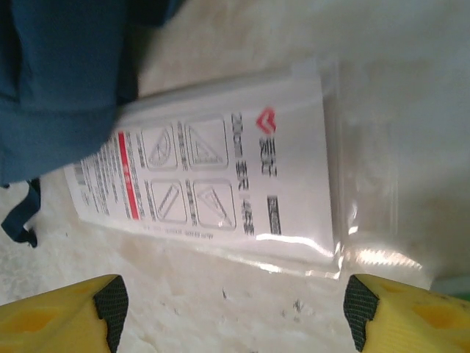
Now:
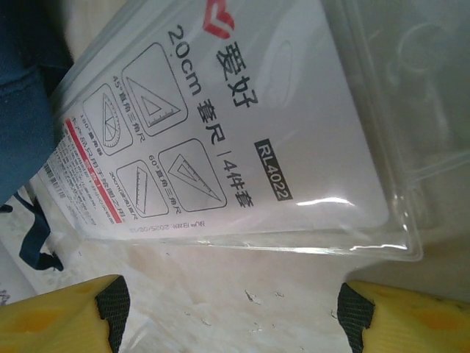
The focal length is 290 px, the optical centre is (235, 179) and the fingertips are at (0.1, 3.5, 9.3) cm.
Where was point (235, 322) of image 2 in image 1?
[204, 314]
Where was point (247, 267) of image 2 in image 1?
[232, 273]
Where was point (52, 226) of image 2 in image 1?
[44, 205]
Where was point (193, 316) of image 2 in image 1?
[167, 306]
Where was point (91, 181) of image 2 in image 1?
[122, 181]
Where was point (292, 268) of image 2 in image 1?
[265, 279]
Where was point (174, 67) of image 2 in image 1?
[228, 135]
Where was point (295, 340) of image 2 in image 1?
[251, 332]
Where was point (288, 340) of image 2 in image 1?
[245, 332]
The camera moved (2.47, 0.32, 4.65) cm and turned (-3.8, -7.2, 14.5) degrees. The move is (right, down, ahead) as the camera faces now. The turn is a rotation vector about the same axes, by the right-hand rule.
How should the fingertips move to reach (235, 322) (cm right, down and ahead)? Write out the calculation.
Same point in image 1: (204, 314)
Lens distortion: small
Corrected for the turn = (204, 314) rotated by (3.8, 7.2, -14.5) degrees = (272, 290)
Shift in x = 272 - 235 = 37 px
Pixels from centre = 272 - 235 = 37 px
Depth = (focal length * move right - pixels from centre * move ahead) / shift = (290 * 2.47 - 37 * 4.65) / 37 = (716.3 - 172.05) / 37 = 544.25 / 37 = 14.7 cm
Right of the camera = (x - centre x) * depth / focal length = (235 - 235) * 14.7 / 290 = 0.0 cm
Down from the camera = (y - centre y) * depth / focal length = (322 - 179) * 14.7 / 290 = 7.2 cm
From the fingertips = (right, down, depth) - fingertips = (0.0, 7.2, 14.7) - (0.1, 3.5, 9.3) = (-0.1, 3.7, 5.4) cm
If I closed now, would that point be between the fingertips? no
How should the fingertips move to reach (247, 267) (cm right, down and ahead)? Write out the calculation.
Same point in image 1: (232, 273)
Lens distortion: small
Corrected for the turn = (232, 273) rotated by (3.8, 7.2, -14.5) degrees = (289, 246)
Shift in x = 289 - 247 = 42 px
Pixels from centre = 289 - 235 = 54 px
Depth = (focal length * move right - pixels from centre * move ahead) / shift = (290 * 2.47 - 54 * 4.65) / 42 = (716.3 - 251.1) / 42 = 465.2 / 42 = 11.1 cm
Right of the camera = (x - centre x) * depth / focal length = (247 - 235) * 11.1 / 290 = 0.5 cm
Down from the camera = (y - centre y) * depth / focal length = (267 - 179) * 11.1 / 290 = 3.4 cm
From the fingertips = (right, down, depth) - fingertips = (0.5, 3.4, 11.1) - (0.1, 3.5, 9.3) = (0.4, -0.1, 1.8) cm
If I closed now, would that point be between the fingertips? no
